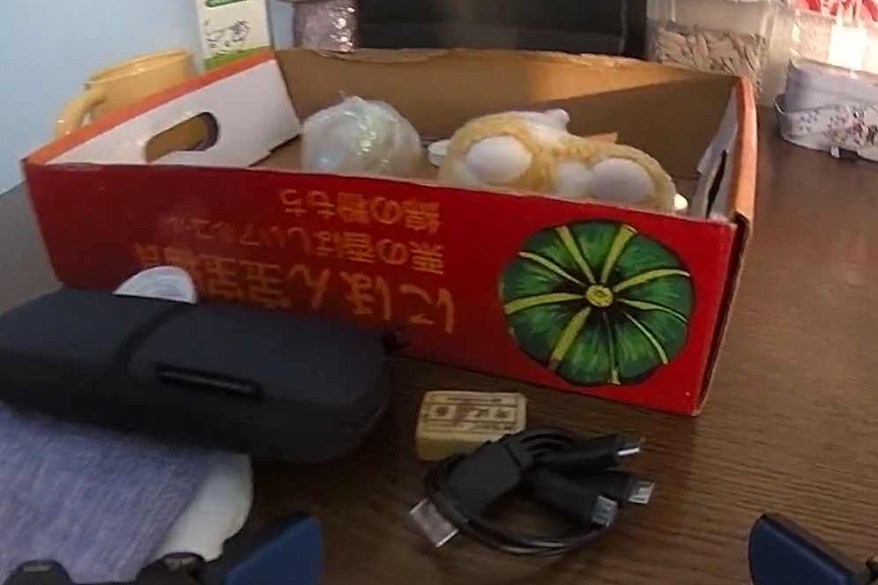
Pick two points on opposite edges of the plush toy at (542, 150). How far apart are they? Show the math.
Actual span ≈ 9.0 cm
Edges: (451, 138), (661, 167)
Apparent span = √((661 − 451)² + (167 − 138)²) = 212 px
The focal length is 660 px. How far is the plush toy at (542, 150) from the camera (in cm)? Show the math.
Distance = focal length × actual span / apparent span = 660 × 9.0 / 212 = 28.0 cm
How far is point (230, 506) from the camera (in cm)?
16.2
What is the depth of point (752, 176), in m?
0.199
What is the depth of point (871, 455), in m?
0.202
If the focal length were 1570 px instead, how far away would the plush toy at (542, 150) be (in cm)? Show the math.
Distance = focal length × actual span / apparent span = 1570 × 9.0 / 212 = 66.7 cm
